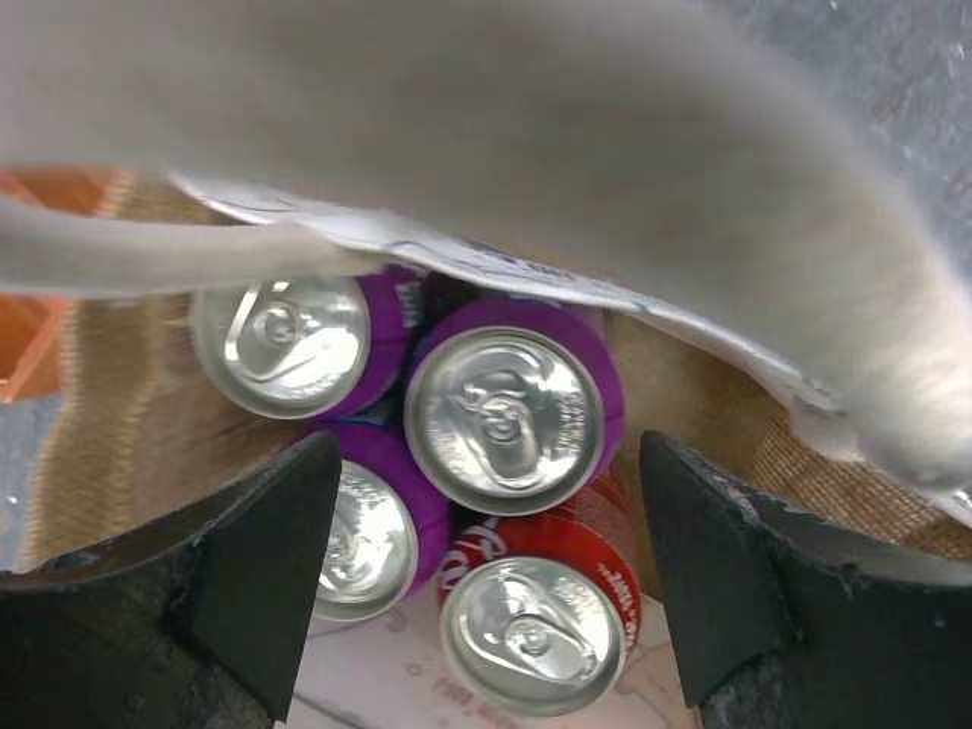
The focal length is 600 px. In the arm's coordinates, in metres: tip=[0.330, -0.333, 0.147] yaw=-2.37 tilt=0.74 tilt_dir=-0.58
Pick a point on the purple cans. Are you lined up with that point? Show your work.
Purple cans: at (509, 418)
Spot straight below the gripper: (496, 425)
Offset right in the picture ≈ 0.004 m
Offset up in the picture ≈ 0.003 m
Picture right, in the arm's axes = (cos(yaw), sin(yaw)) = (cos(-2.37), sin(-2.37)) = (-0.717, -0.697)
Picture up, in the arm's axes = (-sin(yaw), cos(yaw)) = (0.697, -0.717)
Move = offset right × picture right + offset up × picture up = 0.004 × (-0.717, -0.697) + 0.003 × (0.697, -0.717) = (-0.001, -0.005) m
New position = tip + move = (0.330, -0.333) + (-0.001, -0.005) = (0.329, -0.338) m
Length of the move = √((-0.001)² + (-0.005)²) = 0.005 m
Lined up (within 0.02 m)? 0.005 < 0.02, so yes
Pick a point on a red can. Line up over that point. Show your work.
Red can: at (539, 626)
Spot straight below the gripper: (496, 425)
Offset right in the picture ≈ 0.012 m
Offset up in the picture ≈ -0.058 m
Picture right, in the arm's axes = (cos(yaw), sin(yaw)) = (cos(-2.37), sin(-2.37)) = (-0.717, -0.697)
Picture up, in the arm's axes = (-sin(yaw), cos(yaw)) = (0.697, -0.717)
Move = offset right × picture right + offset up × picture up = 0.012 × (-0.717, -0.697) + (-0.058) × (0.697, -0.717) = (-0.049, 0.033) m
New position = tip + move = (0.330, -0.333) + (-0.049, 0.033) = (0.281, -0.300) m
Length of the move = √((-0.049)² + 0.033²) = 0.059 m
Lined up before moving (within 0.02 m)? 0.059 ≥ 0.02, so no
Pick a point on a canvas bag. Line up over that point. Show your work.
Canvas bag: at (107, 380)
Spot straight below the gripper: (496, 425)
Offset right in the picture ≈ -0.108 m
Offset up in the picture ≈ 0.013 m
Picture right, in the arm's axes = (cos(yaw), sin(yaw)) = (cos(-2.37), sin(-2.37)) = (-0.717, -0.697)
Picture up, in the arm's axes = (-sin(yaw), cos(yaw)) = (0.697, -0.717)
Move = offset right × picture right + offset up × picture up = -0.108 × (-0.717, -0.697) + 0.013 × (0.697, -0.717) = (0.086, 0.066) m
New position = tip + move = (0.330, -0.333) + (0.086, 0.066) = (0.416, -0.267) m
Length of the move = √(0.086² + 0.066²) = 0.108 m
Lined up before moving (within 0.02 m)? 0.108 ≥ 0.02, so no
